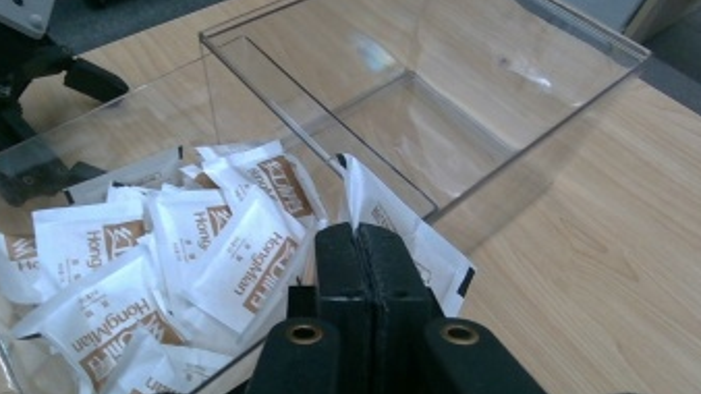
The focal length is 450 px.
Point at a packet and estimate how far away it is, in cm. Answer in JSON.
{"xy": [378, 208], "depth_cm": 14.6}
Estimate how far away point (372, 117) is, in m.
0.362
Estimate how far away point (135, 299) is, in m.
0.197
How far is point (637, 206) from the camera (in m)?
0.326
